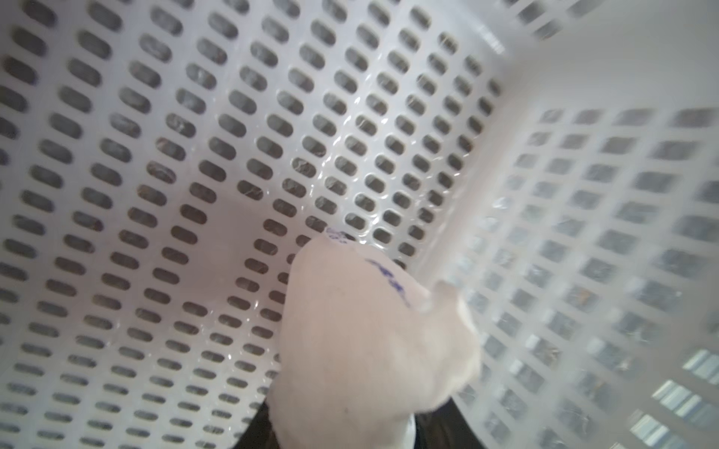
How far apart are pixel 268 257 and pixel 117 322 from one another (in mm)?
71

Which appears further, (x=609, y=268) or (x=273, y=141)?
(x=273, y=141)

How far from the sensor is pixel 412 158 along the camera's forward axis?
0.125 m

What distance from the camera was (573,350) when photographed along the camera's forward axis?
0.274 ft

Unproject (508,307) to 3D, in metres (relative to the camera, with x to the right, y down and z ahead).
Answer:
(0.063, 0.033, 0.105)

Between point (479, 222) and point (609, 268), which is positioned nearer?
point (609, 268)

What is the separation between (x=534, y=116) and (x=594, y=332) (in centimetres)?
9.2

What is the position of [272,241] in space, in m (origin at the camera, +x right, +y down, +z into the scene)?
(-0.040, 0.008, 0.119)

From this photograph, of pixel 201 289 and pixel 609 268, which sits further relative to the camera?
pixel 201 289

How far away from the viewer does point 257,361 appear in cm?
13.3

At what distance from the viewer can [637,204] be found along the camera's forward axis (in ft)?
0.257

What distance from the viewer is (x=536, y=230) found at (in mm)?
104

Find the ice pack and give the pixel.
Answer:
(373, 342)

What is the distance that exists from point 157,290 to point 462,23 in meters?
0.179

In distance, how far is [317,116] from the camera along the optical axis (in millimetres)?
113

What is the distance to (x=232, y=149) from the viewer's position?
10.8 centimetres

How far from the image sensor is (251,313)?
12.6 cm

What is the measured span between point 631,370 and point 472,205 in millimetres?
79
